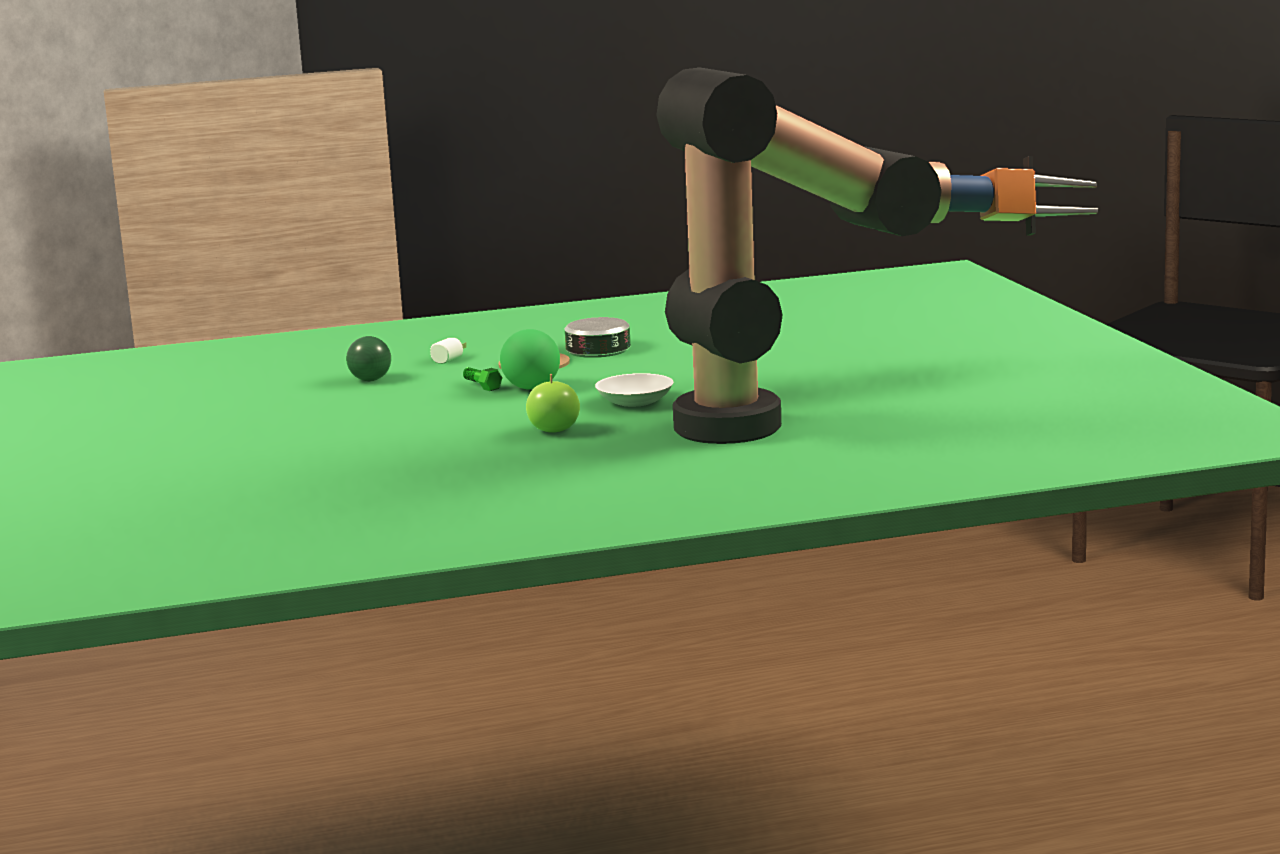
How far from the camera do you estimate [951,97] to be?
16.099ft

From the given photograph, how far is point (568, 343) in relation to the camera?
2.69m

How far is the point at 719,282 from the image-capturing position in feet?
7.40

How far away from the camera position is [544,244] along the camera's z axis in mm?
5903

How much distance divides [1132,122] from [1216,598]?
46.68 inches

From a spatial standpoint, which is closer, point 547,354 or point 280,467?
point 280,467

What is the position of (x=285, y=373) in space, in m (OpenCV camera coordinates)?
(-0.457, -0.069, 2.679)

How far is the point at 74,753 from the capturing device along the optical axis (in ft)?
11.71

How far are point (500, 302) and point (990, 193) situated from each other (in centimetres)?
371.9

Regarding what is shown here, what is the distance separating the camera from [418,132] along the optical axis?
20.103 ft

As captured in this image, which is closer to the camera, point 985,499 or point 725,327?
point 985,499

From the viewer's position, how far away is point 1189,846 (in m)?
3.06

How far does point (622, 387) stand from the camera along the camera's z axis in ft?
8.18

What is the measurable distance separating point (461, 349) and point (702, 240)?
0.55 metres

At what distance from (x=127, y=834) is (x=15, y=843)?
17.4 cm

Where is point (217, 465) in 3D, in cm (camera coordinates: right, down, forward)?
(-46.8, 4.3, 230.1)

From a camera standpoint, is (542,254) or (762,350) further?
(542,254)
